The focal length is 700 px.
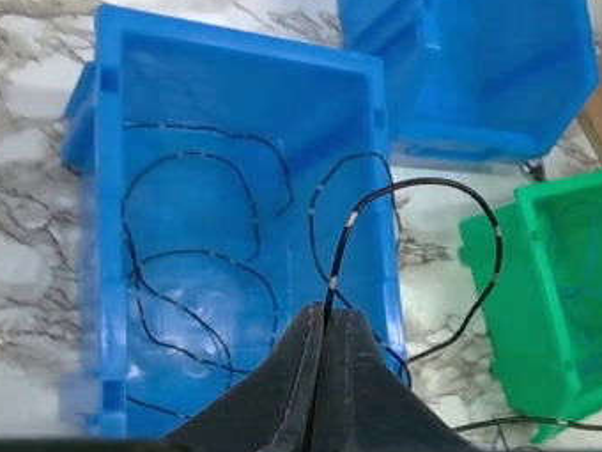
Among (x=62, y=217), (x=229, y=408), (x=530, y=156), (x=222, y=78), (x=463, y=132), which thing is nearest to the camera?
(x=229, y=408)

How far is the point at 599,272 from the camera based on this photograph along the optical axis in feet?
1.756

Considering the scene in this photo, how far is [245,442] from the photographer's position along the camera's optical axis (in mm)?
78

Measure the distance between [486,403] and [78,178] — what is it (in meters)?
0.323

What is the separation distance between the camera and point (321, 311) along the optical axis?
141 mm

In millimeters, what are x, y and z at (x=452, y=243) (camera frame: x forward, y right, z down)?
(523, 116, 14)

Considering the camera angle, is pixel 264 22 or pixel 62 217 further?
pixel 264 22

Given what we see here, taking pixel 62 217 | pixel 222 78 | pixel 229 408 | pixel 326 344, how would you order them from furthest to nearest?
1. pixel 62 217
2. pixel 222 78
3. pixel 326 344
4. pixel 229 408

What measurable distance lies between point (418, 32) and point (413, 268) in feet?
0.567

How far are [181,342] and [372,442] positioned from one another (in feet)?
1.137

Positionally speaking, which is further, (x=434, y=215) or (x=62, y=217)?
(x=434, y=215)

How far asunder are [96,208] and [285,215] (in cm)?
17.3

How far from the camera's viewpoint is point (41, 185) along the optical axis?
0.401 m

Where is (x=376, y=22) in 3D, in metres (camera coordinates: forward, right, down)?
(0.448, 0.049, -0.131)

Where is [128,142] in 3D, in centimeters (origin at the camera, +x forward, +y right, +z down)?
(42.1, -10.1, -4.9)

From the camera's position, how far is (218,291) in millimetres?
429

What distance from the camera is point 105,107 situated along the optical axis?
1.015ft

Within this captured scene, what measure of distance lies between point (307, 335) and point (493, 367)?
16.67 inches

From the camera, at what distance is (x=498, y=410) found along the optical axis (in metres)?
0.510

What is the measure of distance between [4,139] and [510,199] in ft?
1.225

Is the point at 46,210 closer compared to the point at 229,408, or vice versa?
the point at 229,408

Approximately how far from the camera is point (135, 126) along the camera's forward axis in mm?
399

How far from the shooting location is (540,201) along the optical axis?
0.491 meters
